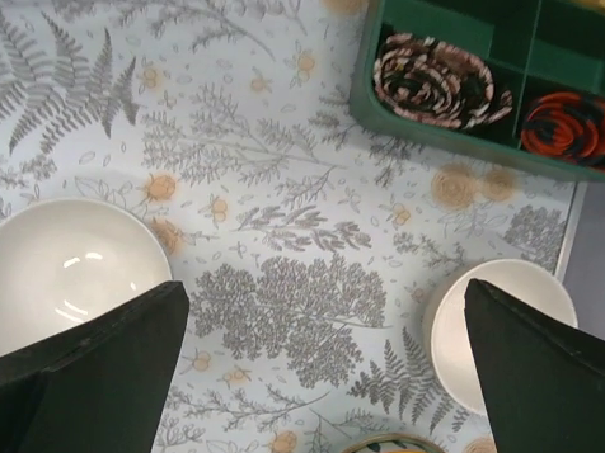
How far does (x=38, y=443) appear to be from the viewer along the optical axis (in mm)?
76

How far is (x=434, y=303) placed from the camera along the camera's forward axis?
1.222ft

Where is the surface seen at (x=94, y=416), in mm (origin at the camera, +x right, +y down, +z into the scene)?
(-38, 35, 93)

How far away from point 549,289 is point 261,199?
22.8 cm

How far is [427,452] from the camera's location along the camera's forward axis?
332 mm

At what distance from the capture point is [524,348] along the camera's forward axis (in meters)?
0.100

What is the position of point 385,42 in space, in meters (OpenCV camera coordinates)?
(0.055, -0.121, 0.326)

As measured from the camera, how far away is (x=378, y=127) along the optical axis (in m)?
0.370

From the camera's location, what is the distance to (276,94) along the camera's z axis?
0.388 metres

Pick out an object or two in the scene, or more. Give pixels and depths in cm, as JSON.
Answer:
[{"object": "white bowl", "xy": [65, 272], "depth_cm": 36.2}]

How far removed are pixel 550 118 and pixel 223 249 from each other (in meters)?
0.274

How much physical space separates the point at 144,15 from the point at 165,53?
0.031 m

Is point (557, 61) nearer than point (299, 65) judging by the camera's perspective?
No

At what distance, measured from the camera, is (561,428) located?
85 millimetres

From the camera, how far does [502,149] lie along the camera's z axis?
326 mm

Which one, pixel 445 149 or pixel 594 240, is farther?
pixel 594 240

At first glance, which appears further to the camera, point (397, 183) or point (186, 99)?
point (397, 183)

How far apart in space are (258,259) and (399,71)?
6.92 inches
